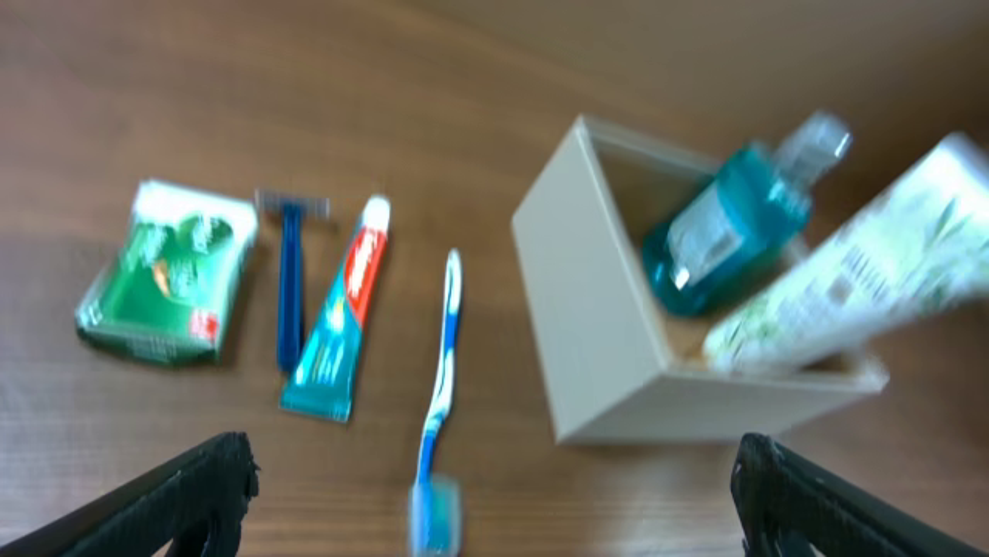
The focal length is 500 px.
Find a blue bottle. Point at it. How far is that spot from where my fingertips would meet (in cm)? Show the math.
Where the fingertips would meet: at (490, 457), depth ~ 9.5 cm
Blue bottle: at (713, 248), depth ~ 38.1 cm
Forward = object depth - fingertip depth = 38.1 - 9.5 = 28.6 cm
Right of the fingertips ~ 16.6 cm
Down from the fingertips ~ -5.8 cm
Distance = sqrt(forward**2 + right**2 + down**2) = sqrt(28.6**2 + 16.6**2 + (-5.8)**2) = 33.6 cm
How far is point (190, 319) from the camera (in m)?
0.23
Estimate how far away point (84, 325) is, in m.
0.21
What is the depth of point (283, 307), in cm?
27.6
